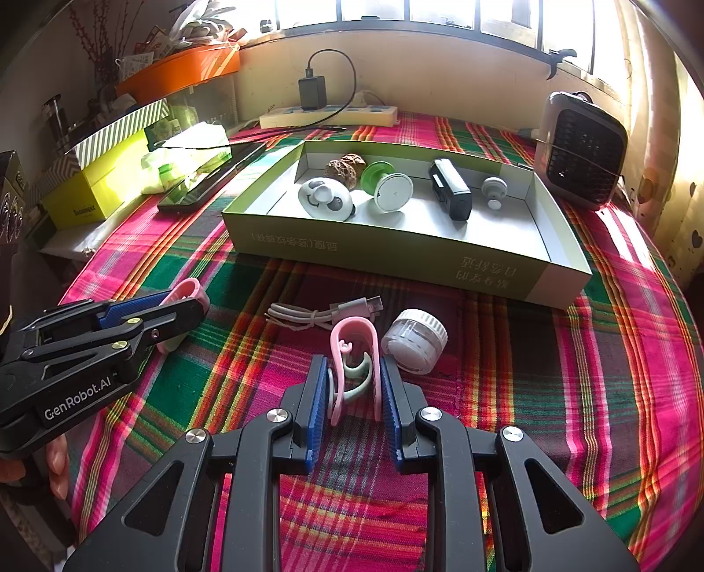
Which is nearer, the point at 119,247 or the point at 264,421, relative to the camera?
the point at 264,421

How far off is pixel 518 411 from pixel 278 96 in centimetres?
68.0

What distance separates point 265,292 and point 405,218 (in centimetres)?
12.0

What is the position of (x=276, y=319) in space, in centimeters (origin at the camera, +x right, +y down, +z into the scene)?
(-4.2, 1.4, 15.1)

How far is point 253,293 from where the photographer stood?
165mm

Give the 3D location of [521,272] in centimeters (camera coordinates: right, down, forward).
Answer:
(9.8, -1.3, 13.2)

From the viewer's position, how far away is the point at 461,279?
0.492 ft

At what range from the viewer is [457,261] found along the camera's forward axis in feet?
0.462

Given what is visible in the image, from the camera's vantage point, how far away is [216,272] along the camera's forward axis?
180 millimetres

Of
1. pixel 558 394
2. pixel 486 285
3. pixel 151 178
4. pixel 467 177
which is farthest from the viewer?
pixel 151 178

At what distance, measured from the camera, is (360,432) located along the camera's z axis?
4.32 inches

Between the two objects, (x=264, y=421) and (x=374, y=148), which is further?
(x=374, y=148)

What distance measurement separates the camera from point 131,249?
0.213 meters

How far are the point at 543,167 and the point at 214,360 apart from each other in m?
0.367

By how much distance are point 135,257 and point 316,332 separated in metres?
0.209

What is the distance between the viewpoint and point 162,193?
0.952ft

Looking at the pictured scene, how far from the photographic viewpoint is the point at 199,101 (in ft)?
1.228

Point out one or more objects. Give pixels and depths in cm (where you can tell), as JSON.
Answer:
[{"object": "green-white spool", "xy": [386, 184], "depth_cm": 18.9}, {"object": "small white jar", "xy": [412, 342], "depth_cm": 11.3}, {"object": "small fan heater", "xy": [581, 149]}, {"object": "coiled white cable", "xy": [320, 313]}, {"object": "grey knob", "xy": [493, 189], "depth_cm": 20.9}, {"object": "green open box", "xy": [395, 251], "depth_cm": 14.9}]
